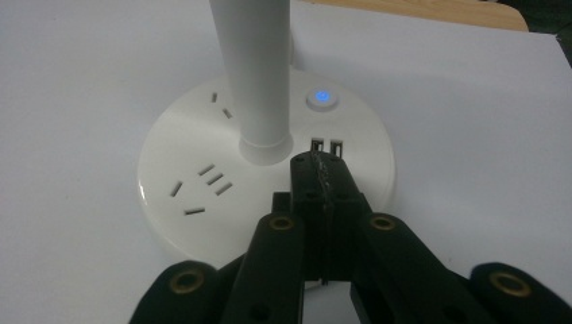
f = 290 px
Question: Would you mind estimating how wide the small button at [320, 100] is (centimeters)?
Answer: 1.6 centimeters.

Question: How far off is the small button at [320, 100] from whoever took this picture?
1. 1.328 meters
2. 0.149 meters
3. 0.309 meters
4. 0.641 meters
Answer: 2. 0.149 meters

